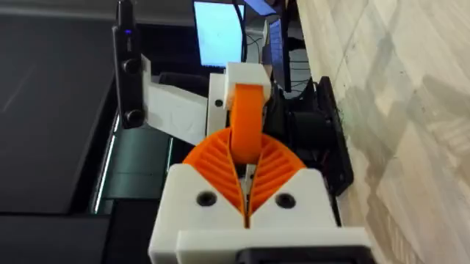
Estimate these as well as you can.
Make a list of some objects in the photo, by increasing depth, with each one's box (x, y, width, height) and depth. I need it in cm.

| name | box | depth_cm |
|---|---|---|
| computer monitor | [269, 18, 22, 74] | 94.9 |
| computer monitor | [193, 1, 49, 66] | 201.9 |

